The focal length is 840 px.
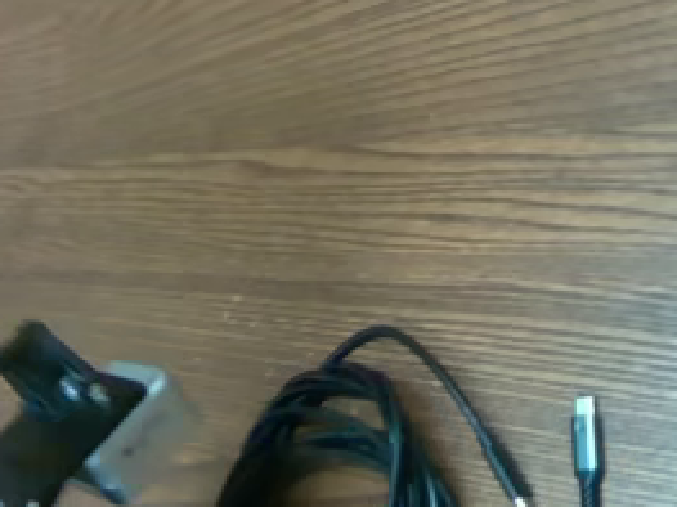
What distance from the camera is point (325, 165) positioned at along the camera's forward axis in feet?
1.436

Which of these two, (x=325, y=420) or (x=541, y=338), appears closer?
(x=541, y=338)

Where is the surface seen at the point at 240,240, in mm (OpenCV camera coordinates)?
(-51, -7, 455)

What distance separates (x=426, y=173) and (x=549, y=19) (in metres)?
0.094

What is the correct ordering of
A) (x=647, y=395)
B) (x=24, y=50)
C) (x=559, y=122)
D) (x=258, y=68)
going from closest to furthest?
(x=647, y=395) → (x=559, y=122) → (x=258, y=68) → (x=24, y=50)

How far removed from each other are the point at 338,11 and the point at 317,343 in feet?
0.621

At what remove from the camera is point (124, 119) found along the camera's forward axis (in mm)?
547

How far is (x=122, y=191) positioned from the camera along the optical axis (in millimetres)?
526

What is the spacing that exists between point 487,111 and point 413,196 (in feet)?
0.176

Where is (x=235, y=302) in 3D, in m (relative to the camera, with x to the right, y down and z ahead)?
(-0.052, 0.025, 0.444)

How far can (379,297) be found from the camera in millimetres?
394

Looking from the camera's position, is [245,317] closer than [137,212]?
Yes

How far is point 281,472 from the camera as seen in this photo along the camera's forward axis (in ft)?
1.293

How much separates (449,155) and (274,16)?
0.166 meters

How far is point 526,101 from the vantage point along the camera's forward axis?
1.246 feet

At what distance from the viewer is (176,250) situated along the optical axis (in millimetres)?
482

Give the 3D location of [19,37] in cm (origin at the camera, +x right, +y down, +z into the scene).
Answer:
(-24.0, -16.4, 65.5)

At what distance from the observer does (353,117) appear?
0.437 m

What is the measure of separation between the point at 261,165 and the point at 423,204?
11.0 centimetres

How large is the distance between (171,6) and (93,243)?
0.538 ft

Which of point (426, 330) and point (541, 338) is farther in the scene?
point (426, 330)

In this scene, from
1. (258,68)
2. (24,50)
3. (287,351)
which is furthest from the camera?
(24,50)

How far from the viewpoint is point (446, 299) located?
0.372m
